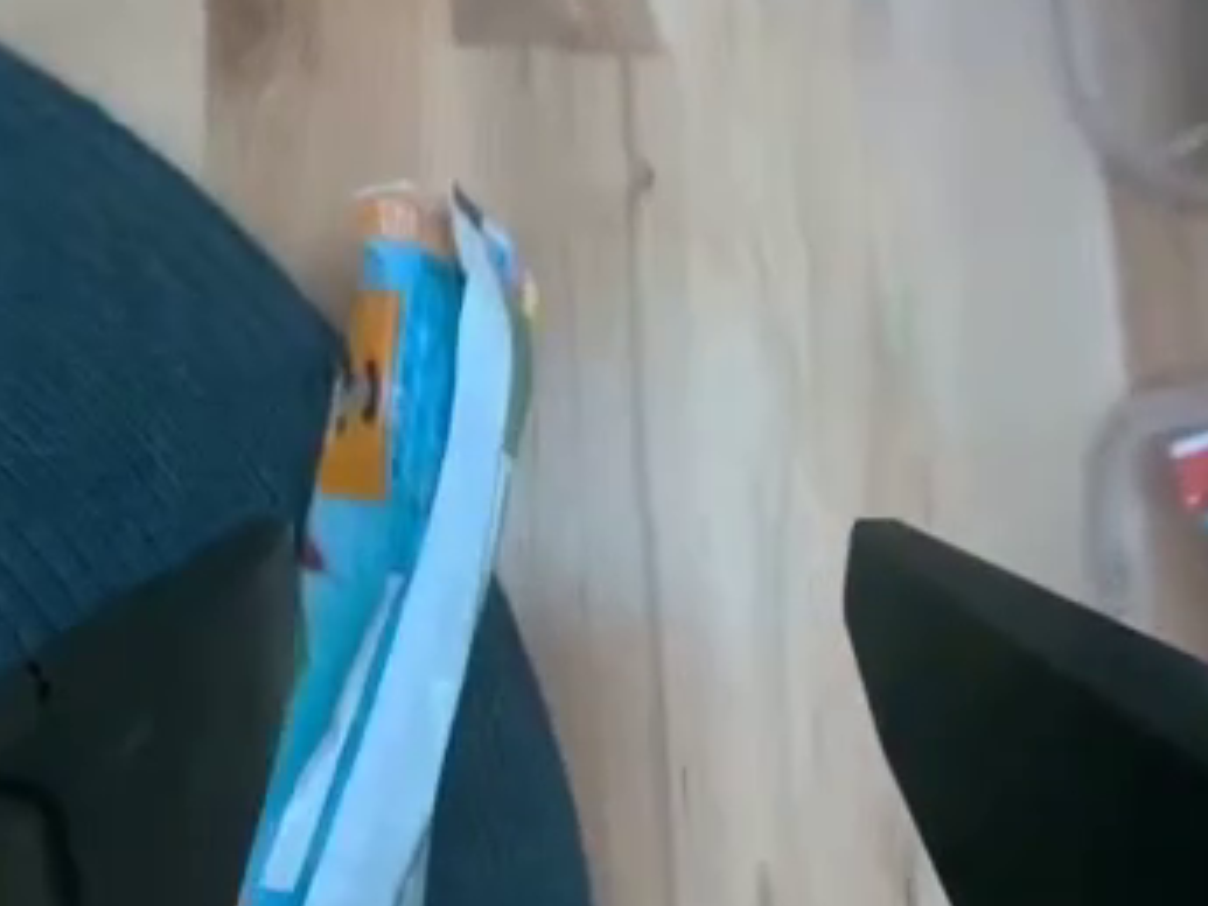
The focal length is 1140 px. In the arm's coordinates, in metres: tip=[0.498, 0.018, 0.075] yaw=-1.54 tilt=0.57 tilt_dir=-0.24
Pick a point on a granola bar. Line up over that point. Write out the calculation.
Granola bar: at (390, 536)
Spot straight below the gripper: (469, 569)
Error right in the image ≈ -0.011 m
Error up in the image ≈ 0.004 m
Image right, in the arm's axes = (cos(yaw), sin(yaw)) = (cos(-1.54), sin(-1.54)) = (0.031, -1.000)
Image up, in the arm's axes = (-sin(yaw), cos(yaw)) = (1.000, 0.031)
Move = error right · image right + error up · image up = -0.011 · (0.031, -1.000) + 0.004 · (1.000, 0.031) = (0.004, 0.011) m
Goal = tip + move = (0.498, 0.018) + (0.004, 0.011) = (0.502, 0.029) m
Length of the move = √(0.004² + 0.011²) = 0.012 m
Lined up already (within 0.02 m)? 0.012 < 0.02, so yes
